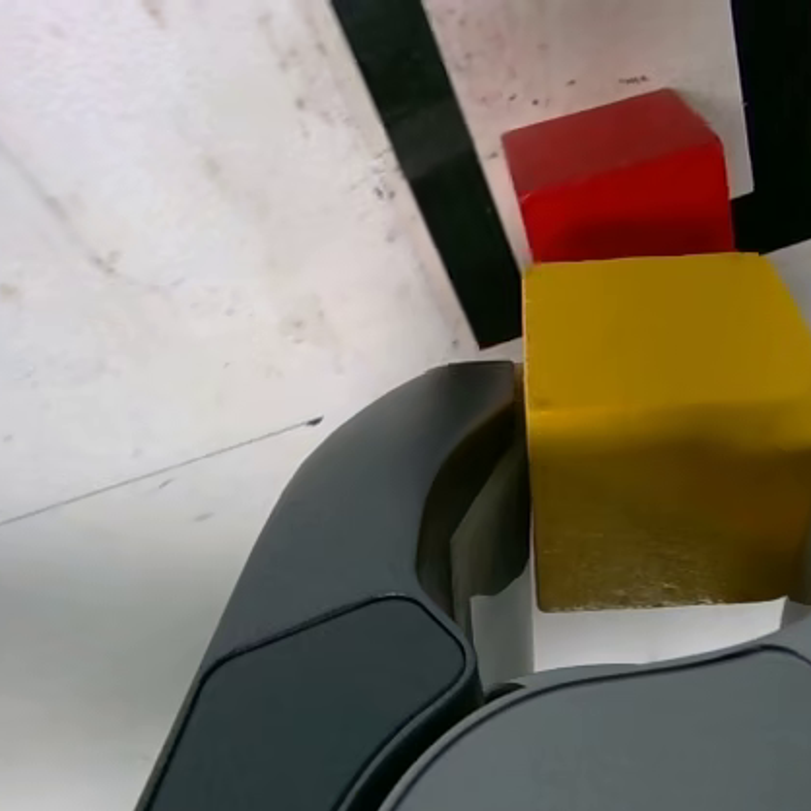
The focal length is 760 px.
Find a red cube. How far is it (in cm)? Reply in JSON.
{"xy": [619, 179], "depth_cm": 14.4}
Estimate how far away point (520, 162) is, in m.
0.159
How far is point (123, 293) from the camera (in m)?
0.191
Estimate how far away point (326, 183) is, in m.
0.178
